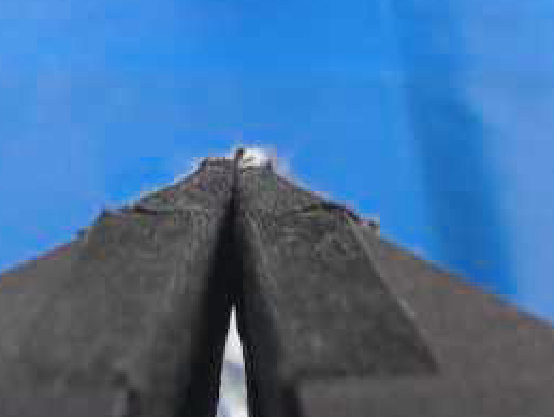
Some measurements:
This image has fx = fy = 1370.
From this vantage point, how far off is pixel (x=82, y=20)?
71.6 centimetres
depth of pixel (x=106, y=78)
68.1 centimetres
Give me the range from the camera to pixel (x=93, y=145).
63.4 centimetres
What distance separates pixel (x=144, y=106) from the camera?
66.1 centimetres
Distance from pixel (x=357, y=102) to pixel (x=82, y=20)?
15.6 centimetres
Let me know the depth of pixel (x=76, y=69).
68.5 centimetres
How far is pixel (x=421, y=78) away from pixel (x=76, y=69)?
17.4 centimetres
